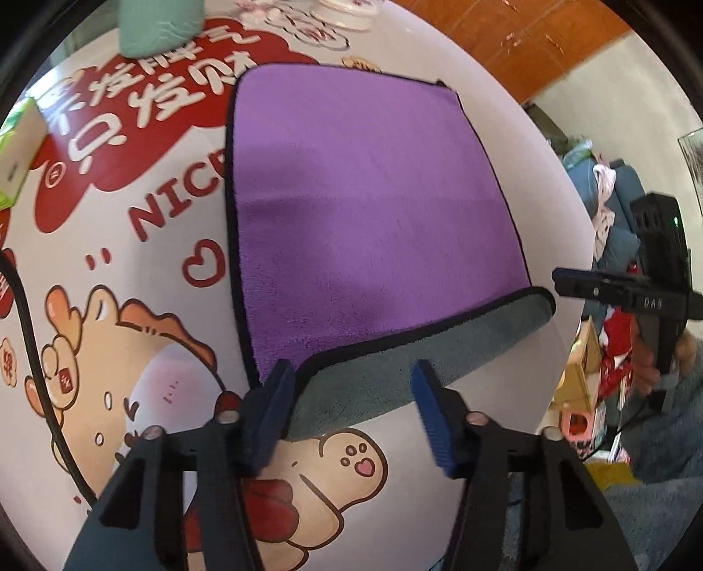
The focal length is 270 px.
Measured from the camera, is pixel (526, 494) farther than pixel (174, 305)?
no
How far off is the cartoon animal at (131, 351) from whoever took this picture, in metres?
about 0.125 m
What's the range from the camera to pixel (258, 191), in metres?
about 0.167 m
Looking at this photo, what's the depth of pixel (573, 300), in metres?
about 0.310 m
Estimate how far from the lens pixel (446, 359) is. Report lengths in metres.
about 0.180 m
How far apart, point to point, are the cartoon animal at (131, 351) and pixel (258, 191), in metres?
about 0.135 m
